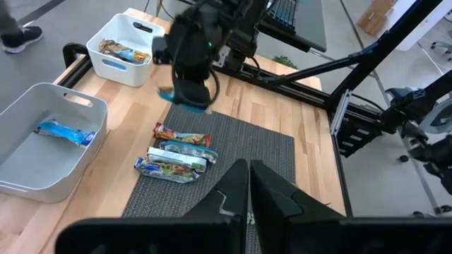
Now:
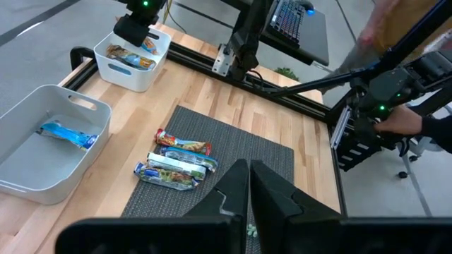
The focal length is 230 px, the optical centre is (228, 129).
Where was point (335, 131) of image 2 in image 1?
[334, 117]
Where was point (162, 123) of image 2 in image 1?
[160, 116]
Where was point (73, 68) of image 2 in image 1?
[67, 66]
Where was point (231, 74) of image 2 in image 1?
[227, 64]
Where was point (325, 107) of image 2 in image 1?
[323, 94]
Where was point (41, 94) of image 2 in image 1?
[35, 93]
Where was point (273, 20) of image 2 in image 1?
[268, 7]
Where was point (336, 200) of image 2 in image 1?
[338, 186]
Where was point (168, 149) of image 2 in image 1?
[167, 143]
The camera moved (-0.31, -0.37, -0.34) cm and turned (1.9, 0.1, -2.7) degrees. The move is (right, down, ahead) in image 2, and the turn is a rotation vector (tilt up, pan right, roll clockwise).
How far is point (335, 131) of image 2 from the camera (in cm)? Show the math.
In image 1: (334, 117)
Lens distortion: small
Without the rotation = (334, 117) rotated by (-1.9, -0.1, 2.7) degrees = (334, 130)
Shift in x = 334 − 335 = -1 px, too small to triangulate
Depth by eye ≈ 75.0 cm
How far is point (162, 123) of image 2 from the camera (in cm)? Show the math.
In image 1: (160, 116)
Lens distortion: small
Without the rotation = (160, 116) rotated by (-1.9, -0.1, 2.7) degrees = (160, 120)
Shift in y = 120 − 123 = -3 px, too small to triangulate
Depth by eye ≈ 57.2 cm
